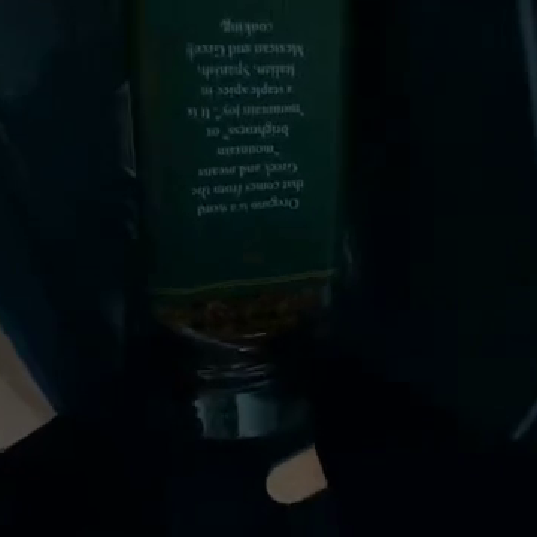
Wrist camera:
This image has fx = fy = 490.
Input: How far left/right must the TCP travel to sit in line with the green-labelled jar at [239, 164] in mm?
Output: 4 millimetres to the left
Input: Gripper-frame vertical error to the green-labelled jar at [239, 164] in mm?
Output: 43 millimetres up
